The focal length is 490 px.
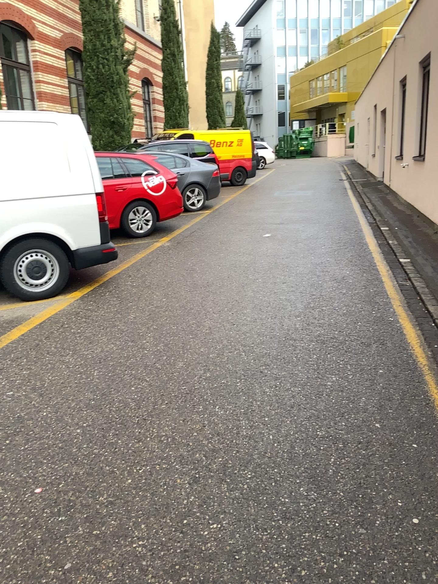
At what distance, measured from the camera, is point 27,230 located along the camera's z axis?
484cm

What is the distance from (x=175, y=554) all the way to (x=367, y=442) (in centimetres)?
118

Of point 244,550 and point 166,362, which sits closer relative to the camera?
point 244,550

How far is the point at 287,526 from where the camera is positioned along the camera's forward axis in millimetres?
2016

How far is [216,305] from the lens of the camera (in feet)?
15.3

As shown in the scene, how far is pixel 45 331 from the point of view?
4.22 m

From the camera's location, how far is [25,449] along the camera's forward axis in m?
2.57

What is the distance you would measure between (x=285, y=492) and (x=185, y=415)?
834mm

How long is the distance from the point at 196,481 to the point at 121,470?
0.39m

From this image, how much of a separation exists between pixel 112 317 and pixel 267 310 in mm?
1440

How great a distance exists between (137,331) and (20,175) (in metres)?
2.02

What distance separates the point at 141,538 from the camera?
1.98 m

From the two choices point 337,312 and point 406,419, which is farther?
point 337,312

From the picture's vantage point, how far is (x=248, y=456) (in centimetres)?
246

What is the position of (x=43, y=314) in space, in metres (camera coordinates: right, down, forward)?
(-1.66, 0.28, 4.61)

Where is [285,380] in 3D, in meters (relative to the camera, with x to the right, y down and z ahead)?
(0.45, 0.64, 3.24)

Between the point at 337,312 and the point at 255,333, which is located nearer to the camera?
the point at 255,333

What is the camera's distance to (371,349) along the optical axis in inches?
145

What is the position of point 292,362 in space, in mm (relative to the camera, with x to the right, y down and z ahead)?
(534, 556, 3504)

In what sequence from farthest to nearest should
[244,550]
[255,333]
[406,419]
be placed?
1. [255,333]
2. [406,419]
3. [244,550]

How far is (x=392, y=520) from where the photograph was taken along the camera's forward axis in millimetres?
2037

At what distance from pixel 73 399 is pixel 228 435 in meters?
1.07

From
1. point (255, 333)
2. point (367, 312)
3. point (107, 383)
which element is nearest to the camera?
point (107, 383)
